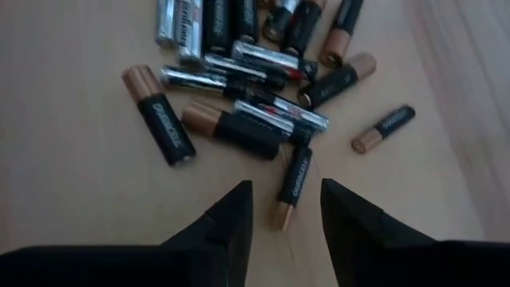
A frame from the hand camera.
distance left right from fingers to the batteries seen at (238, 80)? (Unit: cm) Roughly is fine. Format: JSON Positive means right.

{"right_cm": -2}

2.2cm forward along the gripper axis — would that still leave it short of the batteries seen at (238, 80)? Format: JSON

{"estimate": true}

